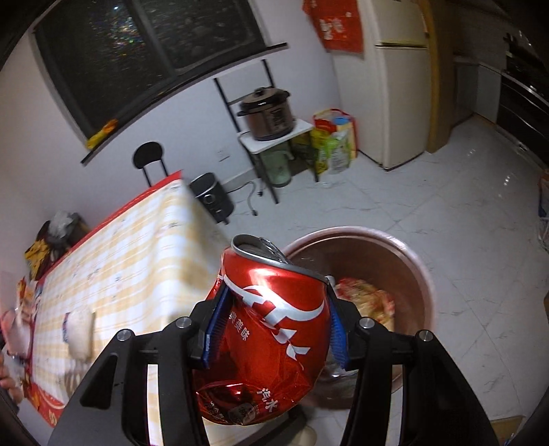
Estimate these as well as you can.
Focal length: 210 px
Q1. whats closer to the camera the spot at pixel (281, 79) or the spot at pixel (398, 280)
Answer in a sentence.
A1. Comparing the spot at pixel (281, 79) and the spot at pixel (398, 280), the smaller distance from the camera belongs to the spot at pixel (398, 280).

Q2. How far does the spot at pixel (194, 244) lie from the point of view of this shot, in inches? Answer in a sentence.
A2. The camera sees the spot at pixel (194, 244) at a depth of 14.1 inches.

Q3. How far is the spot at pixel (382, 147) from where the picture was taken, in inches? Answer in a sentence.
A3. The distance between the lens and the spot at pixel (382, 147) is 47.0 inches.

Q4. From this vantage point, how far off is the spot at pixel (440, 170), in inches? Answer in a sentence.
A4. Looking through the camera, the spot at pixel (440, 170) is about 45.2 inches away.

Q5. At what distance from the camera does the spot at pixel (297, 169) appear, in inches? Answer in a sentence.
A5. The z-distance from the camera to the spot at pixel (297, 169) is 60.4 inches.

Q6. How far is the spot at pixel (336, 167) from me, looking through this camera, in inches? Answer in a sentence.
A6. Seen from the camera, the spot at pixel (336, 167) lies at a depth of 55.1 inches.

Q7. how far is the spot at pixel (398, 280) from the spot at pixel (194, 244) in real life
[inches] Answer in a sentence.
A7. The vector from the spot at pixel (194, 244) to the spot at pixel (398, 280) has a length of 13.8 inches.

